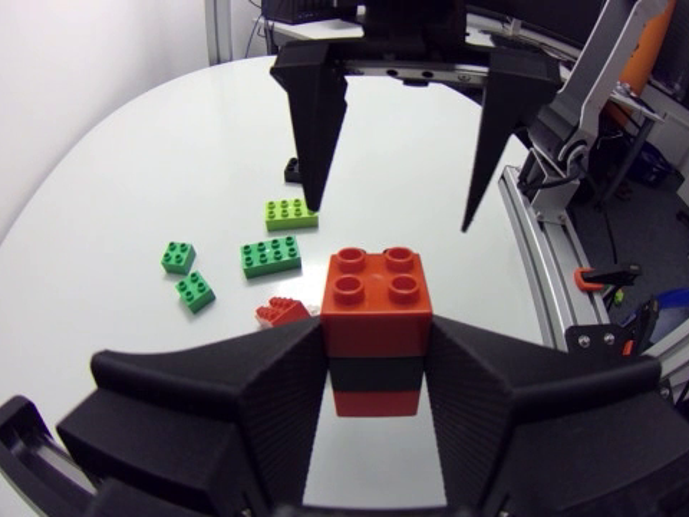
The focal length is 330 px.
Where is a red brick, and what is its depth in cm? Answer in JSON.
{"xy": [378, 293], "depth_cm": 9.7}
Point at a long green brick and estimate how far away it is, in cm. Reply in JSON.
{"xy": [272, 257], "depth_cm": 33.3}
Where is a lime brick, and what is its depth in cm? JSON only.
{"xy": [290, 213], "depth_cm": 37.8}
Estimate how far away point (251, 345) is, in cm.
6.4
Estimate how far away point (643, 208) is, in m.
1.749
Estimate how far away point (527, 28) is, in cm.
173.6
